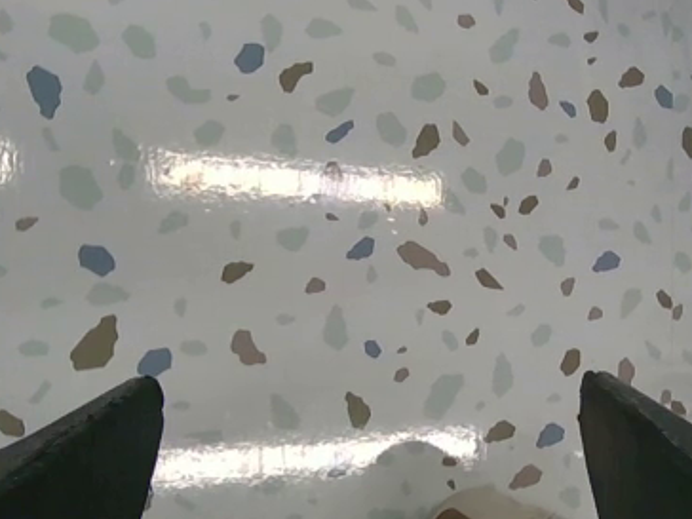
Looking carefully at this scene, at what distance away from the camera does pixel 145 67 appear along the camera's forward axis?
33.5cm

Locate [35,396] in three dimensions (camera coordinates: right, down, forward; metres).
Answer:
(-0.129, 0.057, 0.320)

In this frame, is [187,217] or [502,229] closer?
[187,217]

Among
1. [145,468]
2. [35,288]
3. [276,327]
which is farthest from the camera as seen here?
[276,327]

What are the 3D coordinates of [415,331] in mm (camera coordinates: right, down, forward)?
(36, 37, 374)

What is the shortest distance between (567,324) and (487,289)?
5.4cm

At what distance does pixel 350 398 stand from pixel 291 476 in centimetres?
4.6

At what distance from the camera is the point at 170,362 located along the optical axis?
1.106 feet

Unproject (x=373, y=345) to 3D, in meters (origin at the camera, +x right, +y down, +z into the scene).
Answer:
(0.014, 0.042, 0.367)

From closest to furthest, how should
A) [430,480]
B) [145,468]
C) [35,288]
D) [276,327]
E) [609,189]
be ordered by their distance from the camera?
1. [145,468]
2. [35,288]
3. [276,327]
4. [430,480]
5. [609,189]

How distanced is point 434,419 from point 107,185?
0.632 ft

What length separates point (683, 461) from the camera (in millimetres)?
93

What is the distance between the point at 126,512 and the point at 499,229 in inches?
11.48

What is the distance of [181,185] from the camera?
339 mm

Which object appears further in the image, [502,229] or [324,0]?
[502,229]

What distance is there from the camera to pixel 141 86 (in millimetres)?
334

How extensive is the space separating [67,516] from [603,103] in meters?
0.379

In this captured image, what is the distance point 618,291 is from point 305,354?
0.187 meters

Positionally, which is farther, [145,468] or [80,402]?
[80,402]

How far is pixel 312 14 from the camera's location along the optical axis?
14.14 inches

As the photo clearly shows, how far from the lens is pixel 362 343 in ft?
1.199

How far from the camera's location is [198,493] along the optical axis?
0.340 metres

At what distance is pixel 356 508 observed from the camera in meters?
0.364
